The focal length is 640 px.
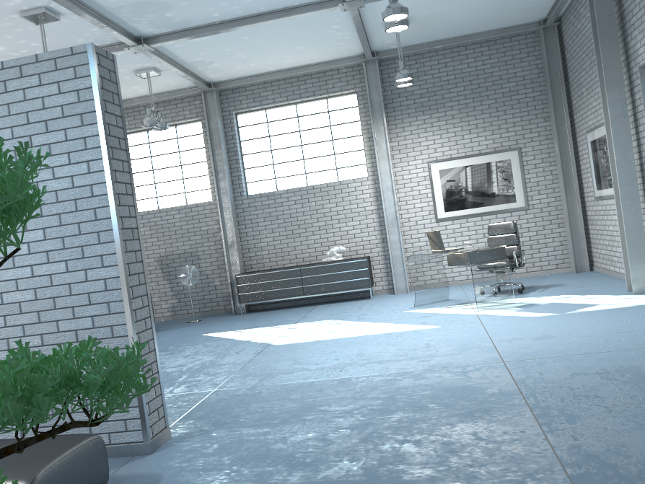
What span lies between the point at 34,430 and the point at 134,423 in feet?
11.6

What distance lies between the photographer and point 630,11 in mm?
7047

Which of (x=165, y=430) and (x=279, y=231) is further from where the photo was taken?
(x=279, y=231)

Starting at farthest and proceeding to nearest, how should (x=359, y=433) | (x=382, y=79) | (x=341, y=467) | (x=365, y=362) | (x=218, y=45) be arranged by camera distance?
(x=382, y=79) → (x=218, y=45) → (x=365, y=362) → (x=359, y=433) → (x=341, y=467)

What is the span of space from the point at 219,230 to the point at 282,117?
2.27m

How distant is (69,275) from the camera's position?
3.87m

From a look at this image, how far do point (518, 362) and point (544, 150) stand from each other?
6.37 meters

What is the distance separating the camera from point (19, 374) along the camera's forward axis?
478 mm

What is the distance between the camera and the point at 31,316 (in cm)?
392

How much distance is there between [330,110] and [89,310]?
787 cm

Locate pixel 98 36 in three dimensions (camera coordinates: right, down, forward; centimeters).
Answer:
(-280, -257, 793)

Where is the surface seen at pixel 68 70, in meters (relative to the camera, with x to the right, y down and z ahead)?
(-1.53, -1.04, 3.83)

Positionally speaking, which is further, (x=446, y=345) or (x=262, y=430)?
(x=446, y=345)

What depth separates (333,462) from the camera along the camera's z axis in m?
3.29

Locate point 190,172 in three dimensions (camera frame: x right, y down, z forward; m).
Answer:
(-2.40, -1.27, 11.54)

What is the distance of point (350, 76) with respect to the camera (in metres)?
10.8

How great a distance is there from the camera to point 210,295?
37.3 feet

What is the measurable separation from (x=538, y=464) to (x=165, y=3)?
6313 millimetres

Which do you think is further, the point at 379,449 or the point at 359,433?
the point at 359,433

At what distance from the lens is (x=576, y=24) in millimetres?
9210

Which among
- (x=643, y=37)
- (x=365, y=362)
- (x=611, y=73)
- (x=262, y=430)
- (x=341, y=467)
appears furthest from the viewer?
(x=611, y=73)

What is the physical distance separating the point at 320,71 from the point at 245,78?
1.29 metres

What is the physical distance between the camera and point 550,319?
6.49 meters
